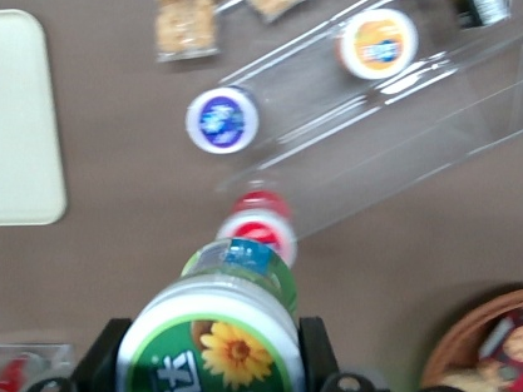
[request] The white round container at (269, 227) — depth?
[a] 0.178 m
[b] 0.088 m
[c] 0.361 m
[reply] c
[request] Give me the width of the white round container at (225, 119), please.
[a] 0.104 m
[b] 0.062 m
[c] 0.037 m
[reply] b
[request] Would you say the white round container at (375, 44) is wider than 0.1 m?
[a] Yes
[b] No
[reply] b
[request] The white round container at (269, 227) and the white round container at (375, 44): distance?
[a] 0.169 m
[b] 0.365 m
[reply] a
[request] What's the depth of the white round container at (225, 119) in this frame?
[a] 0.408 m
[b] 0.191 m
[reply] a
